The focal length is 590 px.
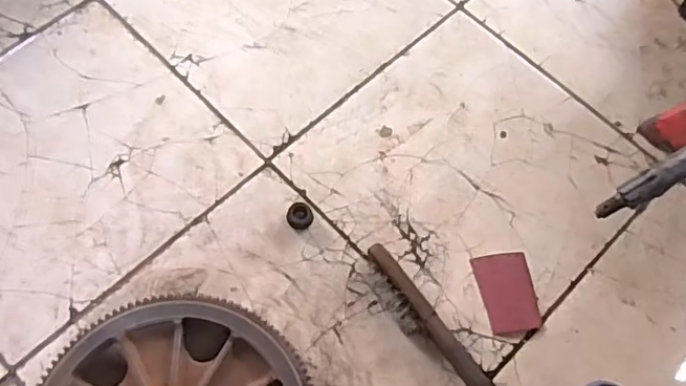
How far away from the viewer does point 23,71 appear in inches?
34.14

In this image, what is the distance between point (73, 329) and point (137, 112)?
0.309m

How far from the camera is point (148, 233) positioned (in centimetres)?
76.0

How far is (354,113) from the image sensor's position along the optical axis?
2.784ft

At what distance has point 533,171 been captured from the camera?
2.707 ft

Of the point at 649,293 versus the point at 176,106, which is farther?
the point at 176,106

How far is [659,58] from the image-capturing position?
2.964 ft

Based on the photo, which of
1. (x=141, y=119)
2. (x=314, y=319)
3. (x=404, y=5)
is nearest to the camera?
(x=314, y=319)

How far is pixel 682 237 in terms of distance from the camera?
2.597 feet

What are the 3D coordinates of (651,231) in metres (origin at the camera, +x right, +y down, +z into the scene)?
(0.418, 0.052, 0.792)

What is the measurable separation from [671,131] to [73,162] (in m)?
0.826

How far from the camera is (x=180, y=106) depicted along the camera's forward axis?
2.773ft

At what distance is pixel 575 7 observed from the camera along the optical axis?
0.947m

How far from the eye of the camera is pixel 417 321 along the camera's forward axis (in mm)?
703

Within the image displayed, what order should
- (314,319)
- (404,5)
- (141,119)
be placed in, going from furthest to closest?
(404,5)
(141,119)
(314,319)

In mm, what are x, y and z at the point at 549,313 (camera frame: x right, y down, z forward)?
(262, 153, 740)

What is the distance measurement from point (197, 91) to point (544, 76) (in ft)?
1.695

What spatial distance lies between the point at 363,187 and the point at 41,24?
1.809ft

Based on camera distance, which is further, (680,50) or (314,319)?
(680,50)

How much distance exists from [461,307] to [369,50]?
407 mm

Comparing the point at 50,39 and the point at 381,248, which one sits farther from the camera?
the point at 50,39

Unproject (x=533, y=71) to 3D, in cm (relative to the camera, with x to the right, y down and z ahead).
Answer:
(28.8, -18.2, 89.4)

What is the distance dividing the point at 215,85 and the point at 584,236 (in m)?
0.560
